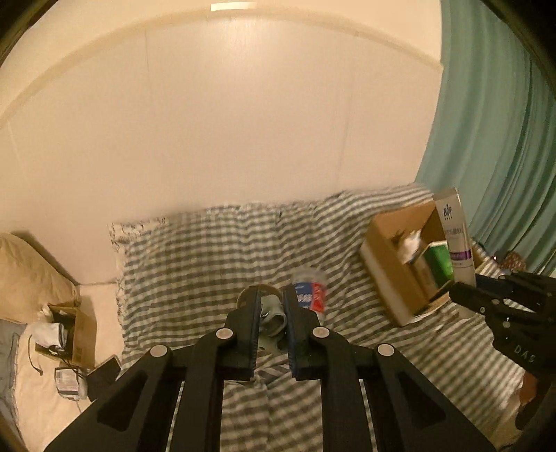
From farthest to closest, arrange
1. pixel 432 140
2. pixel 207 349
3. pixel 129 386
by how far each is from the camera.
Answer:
pixel 432 140 → pixel 207 349 → pixel 129 386

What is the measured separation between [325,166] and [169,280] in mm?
409

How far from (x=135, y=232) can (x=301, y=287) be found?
14.50 inches

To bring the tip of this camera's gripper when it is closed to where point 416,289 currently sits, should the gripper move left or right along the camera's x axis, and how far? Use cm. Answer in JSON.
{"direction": "right", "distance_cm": 20.8}

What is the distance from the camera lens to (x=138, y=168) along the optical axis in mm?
353

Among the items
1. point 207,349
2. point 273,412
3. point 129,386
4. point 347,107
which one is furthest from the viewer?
point 347,107

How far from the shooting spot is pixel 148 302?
32.4cm

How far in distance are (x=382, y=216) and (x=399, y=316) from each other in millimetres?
178

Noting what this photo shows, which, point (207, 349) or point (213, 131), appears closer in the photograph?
point (207, 349)

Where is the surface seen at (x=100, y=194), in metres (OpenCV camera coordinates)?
(-0.373, -0.093, 0.354)

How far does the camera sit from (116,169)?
335 millimetres

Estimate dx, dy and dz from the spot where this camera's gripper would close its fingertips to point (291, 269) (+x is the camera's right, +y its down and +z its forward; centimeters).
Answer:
(3.9, 2.6, 27.2)

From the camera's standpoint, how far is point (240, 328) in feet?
0.27

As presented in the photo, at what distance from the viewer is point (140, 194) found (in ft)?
1.29

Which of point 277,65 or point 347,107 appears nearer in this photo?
point 277,65

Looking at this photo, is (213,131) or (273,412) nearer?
(273,412)

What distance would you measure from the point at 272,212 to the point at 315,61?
0.33m

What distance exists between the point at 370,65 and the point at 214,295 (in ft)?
1.84

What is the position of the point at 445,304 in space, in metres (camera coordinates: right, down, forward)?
(0.360, 0.139, 0.315)

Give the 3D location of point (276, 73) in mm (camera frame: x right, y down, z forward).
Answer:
(9, -293, 301)

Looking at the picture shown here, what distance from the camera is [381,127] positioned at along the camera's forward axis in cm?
42.4

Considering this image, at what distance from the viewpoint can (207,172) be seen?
0.41m

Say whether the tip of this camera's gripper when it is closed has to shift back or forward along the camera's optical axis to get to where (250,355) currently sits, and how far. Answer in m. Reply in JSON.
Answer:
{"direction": "back", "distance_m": 0.062}

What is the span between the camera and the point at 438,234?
384mm

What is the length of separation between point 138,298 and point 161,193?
0.721ft

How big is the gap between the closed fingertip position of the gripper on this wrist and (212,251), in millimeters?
267

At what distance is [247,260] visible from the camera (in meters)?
0.40
